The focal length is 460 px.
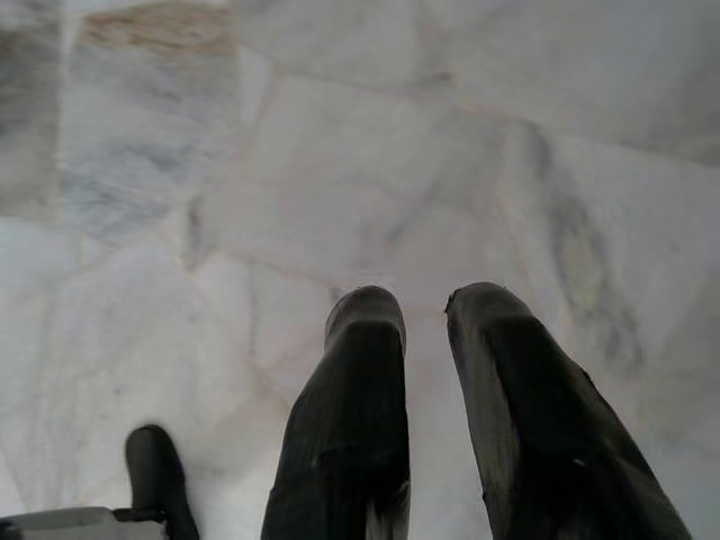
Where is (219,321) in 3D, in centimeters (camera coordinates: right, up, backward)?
(-20.1, -7.8, -64.4)

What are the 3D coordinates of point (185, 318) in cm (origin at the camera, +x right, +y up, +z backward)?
(-25.3, -7.5, -64.8)

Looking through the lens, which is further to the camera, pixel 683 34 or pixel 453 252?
pixel 683 34

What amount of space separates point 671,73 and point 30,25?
3.771ft

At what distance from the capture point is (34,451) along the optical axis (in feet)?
2.090

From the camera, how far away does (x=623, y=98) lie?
0.742 meters

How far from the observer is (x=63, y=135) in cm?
71.6

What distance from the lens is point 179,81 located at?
70.4 centimetres

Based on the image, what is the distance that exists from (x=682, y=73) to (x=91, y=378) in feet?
3.608

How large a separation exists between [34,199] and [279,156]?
1.292 ft

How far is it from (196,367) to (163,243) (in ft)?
0.622

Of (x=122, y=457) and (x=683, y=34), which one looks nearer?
(x=122, y=457)

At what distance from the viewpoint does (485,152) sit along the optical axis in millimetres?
659

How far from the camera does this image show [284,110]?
0.685 meters

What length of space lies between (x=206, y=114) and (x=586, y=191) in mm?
580

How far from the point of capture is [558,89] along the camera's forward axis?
72.5 cm

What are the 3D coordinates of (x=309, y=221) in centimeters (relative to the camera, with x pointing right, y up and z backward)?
(-7.3, 6.7, -65.5)

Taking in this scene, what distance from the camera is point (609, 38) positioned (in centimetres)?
80.7

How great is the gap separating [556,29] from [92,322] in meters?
0.910

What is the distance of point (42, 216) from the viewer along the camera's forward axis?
0.689 m
